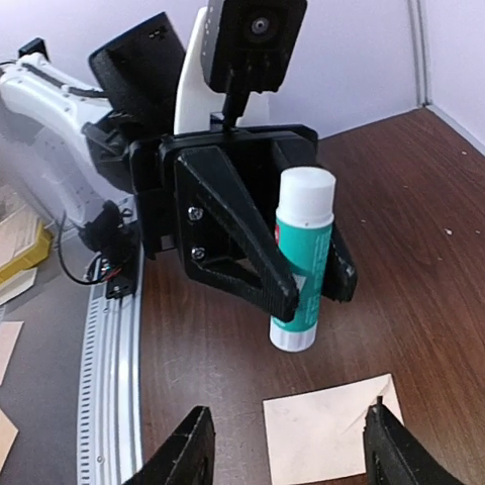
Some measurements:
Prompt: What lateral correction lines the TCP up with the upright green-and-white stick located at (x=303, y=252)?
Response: 5 mm right

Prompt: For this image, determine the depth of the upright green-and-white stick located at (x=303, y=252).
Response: Roughly 113 mm

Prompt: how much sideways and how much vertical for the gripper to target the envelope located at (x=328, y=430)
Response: 50 mm right, then 259 mm down

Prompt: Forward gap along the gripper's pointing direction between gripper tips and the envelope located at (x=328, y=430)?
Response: Roughly 175 mm

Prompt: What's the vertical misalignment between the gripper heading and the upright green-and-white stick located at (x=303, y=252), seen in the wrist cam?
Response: 38 mm up

